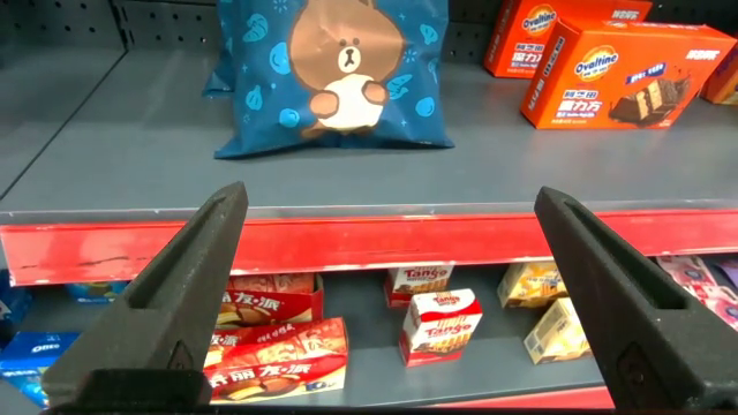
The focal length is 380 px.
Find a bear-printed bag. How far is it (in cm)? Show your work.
Location: (337, 58)
Edges: (235, 79), (438, 72)
Span in the image = √((438 - 235)² + (79 - 72)²) = 203 px
Actual span ≈ 16.5 cm
Distance = focal length × actual span / span in the image = 380 × 16.5 / 203 = 30.9 cm
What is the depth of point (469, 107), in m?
0.421
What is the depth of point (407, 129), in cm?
32.4
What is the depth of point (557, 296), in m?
0.711
